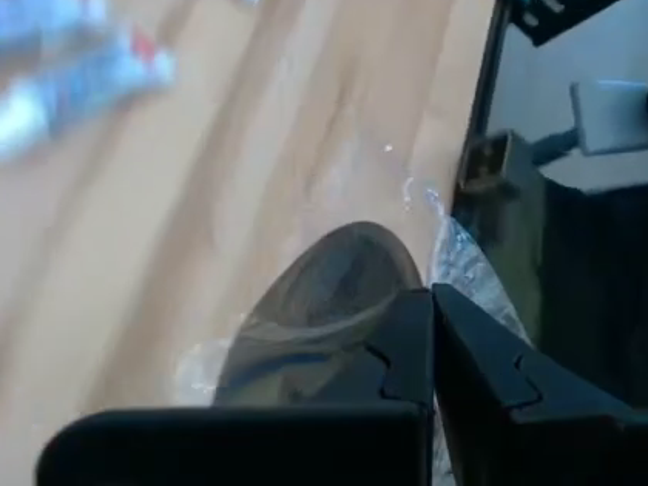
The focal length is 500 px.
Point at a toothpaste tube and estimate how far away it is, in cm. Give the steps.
Pixel: (56, 99)
Endpoints: (60, 67), (85, 120)
Span in the image = sqrt((85 - 60)^2 + (120 - 67)^2) = 59 px
Actual span: about 2.9 cm
Depth = focal length * actual span / span in the image = 500 * 2.9 / 59 = 24.6 cm
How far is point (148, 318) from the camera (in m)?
0.26
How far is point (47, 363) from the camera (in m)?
0.23
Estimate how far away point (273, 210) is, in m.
0.30
